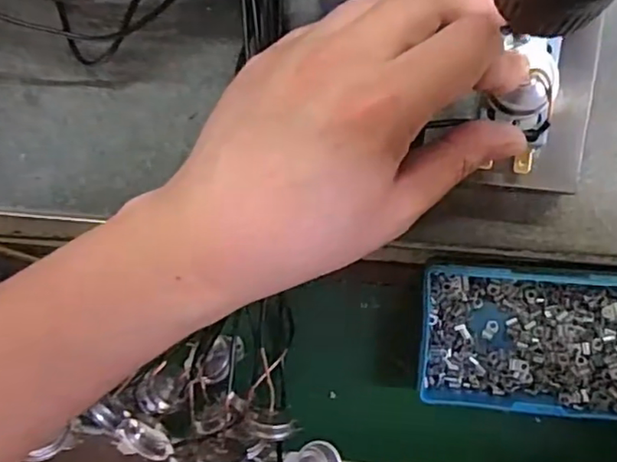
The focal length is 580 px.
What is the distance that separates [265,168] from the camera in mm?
191

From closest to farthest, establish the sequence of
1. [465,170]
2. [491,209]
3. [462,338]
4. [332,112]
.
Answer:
[332,112] → [465,170] → [491,209] → [462,338]

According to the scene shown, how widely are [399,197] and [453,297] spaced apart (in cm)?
11.2

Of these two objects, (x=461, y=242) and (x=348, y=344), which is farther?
(x=348, y=344)

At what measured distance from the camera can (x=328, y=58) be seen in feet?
0.632

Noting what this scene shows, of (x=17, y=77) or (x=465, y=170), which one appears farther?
(x=17, y=77)

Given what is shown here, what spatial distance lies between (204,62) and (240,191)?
13.1 centimetres

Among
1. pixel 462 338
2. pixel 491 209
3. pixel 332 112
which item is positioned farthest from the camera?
pixel 462 338

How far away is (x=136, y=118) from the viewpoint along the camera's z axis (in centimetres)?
30.1

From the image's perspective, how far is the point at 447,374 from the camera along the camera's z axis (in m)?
0.305

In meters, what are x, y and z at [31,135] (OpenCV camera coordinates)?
(-0.146, -0.050, 0.312)

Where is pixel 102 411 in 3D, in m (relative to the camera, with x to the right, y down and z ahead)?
(-0.093, 0.082, 0.268)

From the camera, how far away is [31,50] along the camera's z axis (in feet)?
1.010

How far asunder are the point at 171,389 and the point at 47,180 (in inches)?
5.08

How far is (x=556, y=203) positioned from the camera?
266 millimetres

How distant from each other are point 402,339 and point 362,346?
22 millimetres

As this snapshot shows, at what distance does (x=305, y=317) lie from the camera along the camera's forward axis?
31.9 centimetres

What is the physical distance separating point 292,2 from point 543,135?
0.453ft

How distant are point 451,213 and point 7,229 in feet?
0.838

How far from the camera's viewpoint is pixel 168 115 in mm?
299

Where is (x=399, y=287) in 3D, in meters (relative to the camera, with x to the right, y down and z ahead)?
(0.050, 0.031, 0.317)

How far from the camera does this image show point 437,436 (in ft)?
1.060

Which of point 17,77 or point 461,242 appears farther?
point 17,77
